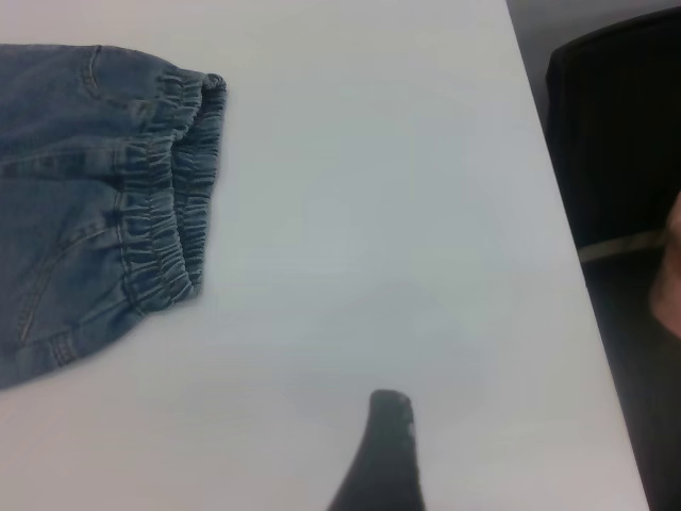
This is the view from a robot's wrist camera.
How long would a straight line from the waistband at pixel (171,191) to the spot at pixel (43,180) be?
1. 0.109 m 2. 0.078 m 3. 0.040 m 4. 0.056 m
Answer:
1.
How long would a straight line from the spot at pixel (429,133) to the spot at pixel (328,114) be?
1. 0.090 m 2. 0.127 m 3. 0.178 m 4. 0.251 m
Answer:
1.
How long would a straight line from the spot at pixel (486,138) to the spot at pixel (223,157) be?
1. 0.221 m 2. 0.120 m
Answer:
1.
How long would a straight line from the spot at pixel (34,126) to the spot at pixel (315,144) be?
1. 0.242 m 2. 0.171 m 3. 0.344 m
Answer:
1.
